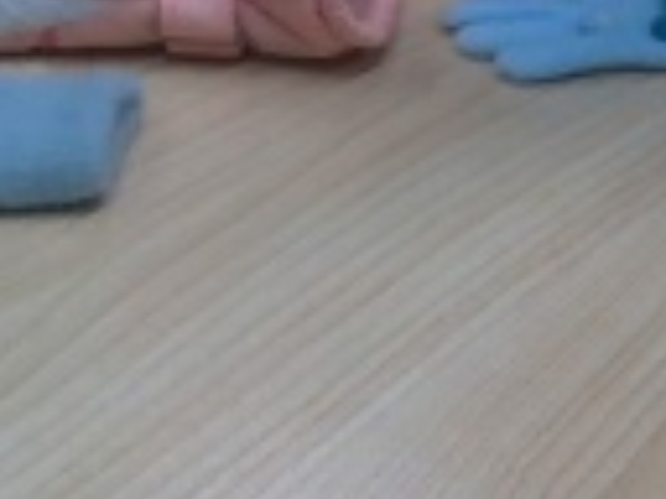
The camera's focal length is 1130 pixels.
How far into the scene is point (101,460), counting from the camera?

194 mm.

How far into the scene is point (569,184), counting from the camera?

279 mm.

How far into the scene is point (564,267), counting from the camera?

247 mm.

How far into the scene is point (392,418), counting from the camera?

204 mm.

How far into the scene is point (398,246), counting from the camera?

254 mm.

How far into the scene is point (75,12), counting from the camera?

333 mm.

